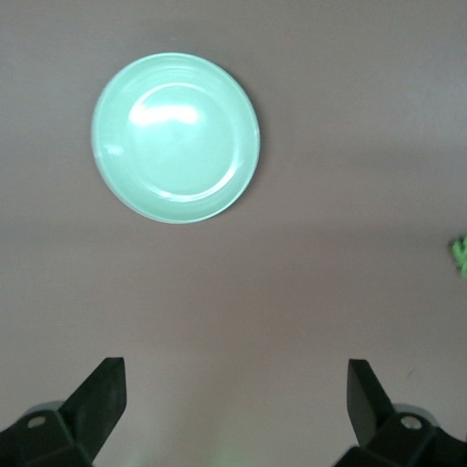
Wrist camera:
How far do the arm's fingertips sit from the green plate near <175, 137>?
a: 18.5 cm b: 74.8 cm c: 37.2 cm
Answer: c
